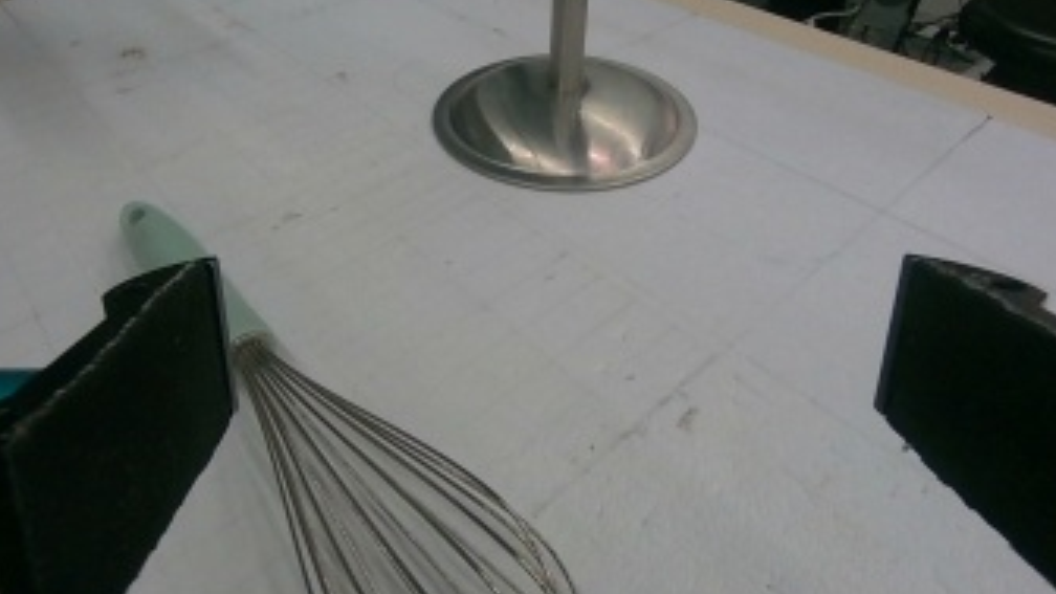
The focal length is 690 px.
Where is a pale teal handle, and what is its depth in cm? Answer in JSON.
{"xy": [165, 246], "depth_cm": 28.4}
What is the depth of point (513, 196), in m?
0.34
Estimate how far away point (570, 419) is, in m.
0.24
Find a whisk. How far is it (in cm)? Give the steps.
Location: (422, 557)
Edge pixels: (306, 581), (416, 439)
Span in pixels = sqrt((416 - 306)^2 + (581 - 439)^2) = 180 px
True span: about 5.4 cm
Depth = focal length * true span / span in pixels = 690 * 5.4 / 180 = 20.7 cm
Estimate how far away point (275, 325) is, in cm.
27.4
